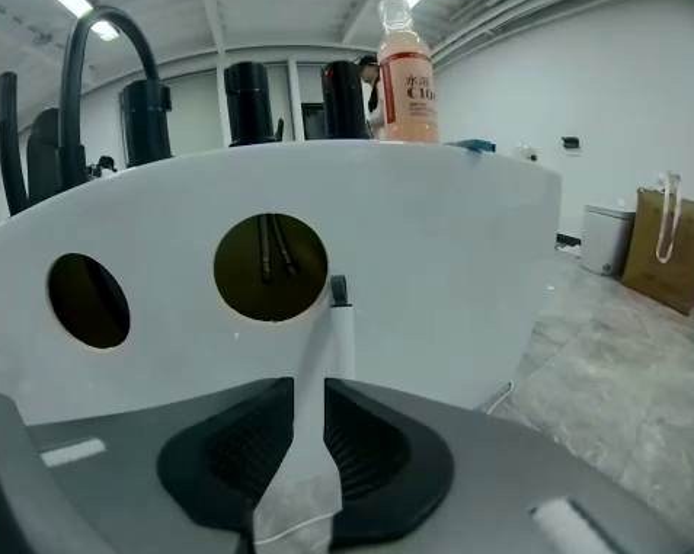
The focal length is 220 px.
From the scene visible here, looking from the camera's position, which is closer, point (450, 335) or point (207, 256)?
point (207, 256)

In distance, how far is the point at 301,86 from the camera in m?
2.399

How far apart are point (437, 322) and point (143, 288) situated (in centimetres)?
32.8

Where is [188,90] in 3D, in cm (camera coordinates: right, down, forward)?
(-197.4, -245.2, 185.0)

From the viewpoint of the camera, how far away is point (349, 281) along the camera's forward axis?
0.701 ft

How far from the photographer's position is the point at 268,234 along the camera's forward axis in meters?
0.174

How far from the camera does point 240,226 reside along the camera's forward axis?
162 millimetres

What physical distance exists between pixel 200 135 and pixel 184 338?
10.638 ft

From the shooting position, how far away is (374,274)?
0.727 ft

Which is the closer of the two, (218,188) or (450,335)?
(218,188)

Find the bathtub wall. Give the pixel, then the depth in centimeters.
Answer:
(427, 271), 24.7 centimeters

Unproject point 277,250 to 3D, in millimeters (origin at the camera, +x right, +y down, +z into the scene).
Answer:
(-60, -23, 183)

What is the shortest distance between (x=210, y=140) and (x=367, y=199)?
125.73 inches

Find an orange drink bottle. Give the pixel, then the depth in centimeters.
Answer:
[405,82], 17.8 centimeters

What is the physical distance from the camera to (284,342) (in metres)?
0.208

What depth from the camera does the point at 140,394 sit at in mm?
166

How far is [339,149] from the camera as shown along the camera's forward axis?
0.554 ft

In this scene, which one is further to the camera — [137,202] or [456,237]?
[456,237]

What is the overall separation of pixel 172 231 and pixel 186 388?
16.8 cm
